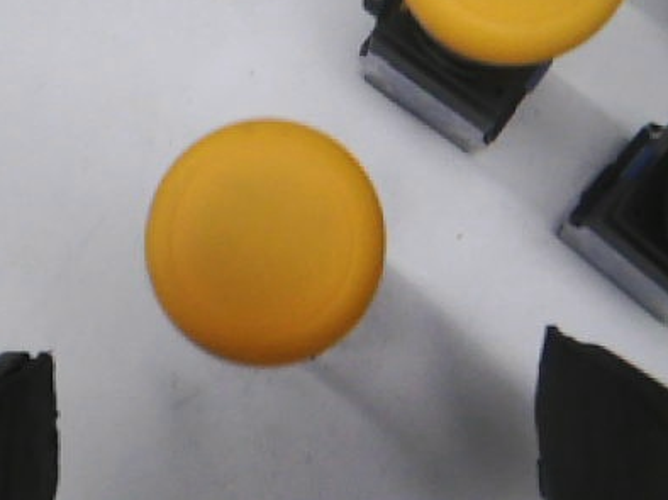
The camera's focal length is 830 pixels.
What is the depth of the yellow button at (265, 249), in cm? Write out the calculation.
Physical span ≈ 3.8 cm
Edge pixels: (265, 121), (265, 363)
Apparent span = 363 − 121 = 242 px
Depth = focal length × physical span / apparent span = 830 × 3.8 / 242 = 13.0 cm
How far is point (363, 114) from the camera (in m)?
0.21
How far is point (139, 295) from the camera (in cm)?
20.4
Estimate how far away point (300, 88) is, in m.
0.21
